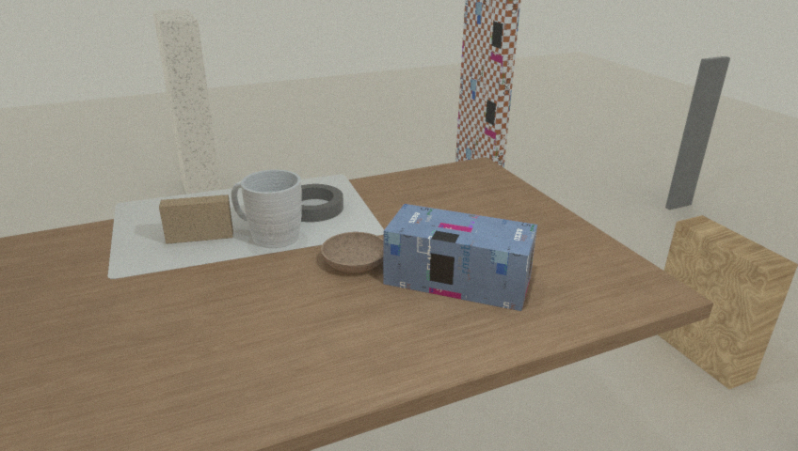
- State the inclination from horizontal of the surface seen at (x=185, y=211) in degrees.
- Approximately 90°
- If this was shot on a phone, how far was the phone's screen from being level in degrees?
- Approximately 62°
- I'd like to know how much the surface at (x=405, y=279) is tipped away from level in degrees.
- Approximately 90°
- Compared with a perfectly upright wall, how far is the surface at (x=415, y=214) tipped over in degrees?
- Approximately 90°
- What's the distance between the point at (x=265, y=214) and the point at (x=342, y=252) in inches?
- Approximately 5 inches
